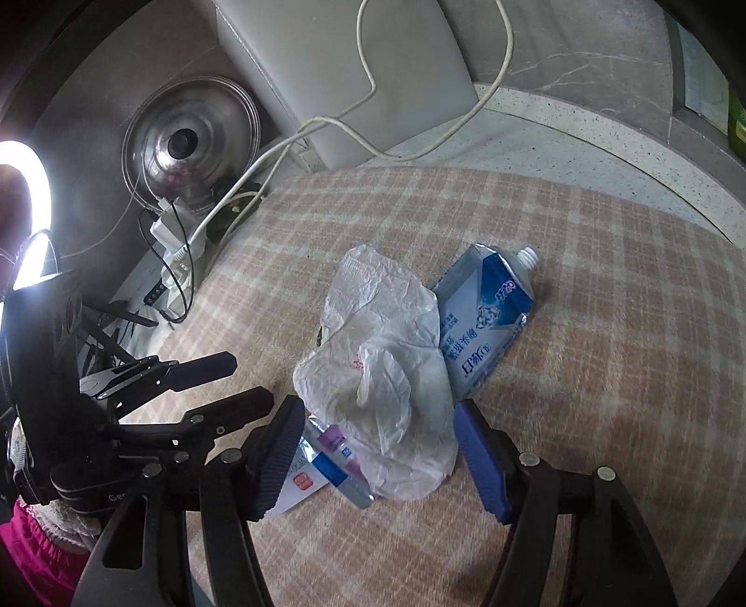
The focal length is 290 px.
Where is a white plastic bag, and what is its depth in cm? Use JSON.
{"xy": [376, 378], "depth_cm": 13.2}
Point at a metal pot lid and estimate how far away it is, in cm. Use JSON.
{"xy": [192, 137], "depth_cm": 36.6}
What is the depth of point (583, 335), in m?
0.139
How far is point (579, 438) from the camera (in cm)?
11.1
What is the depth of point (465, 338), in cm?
15.3
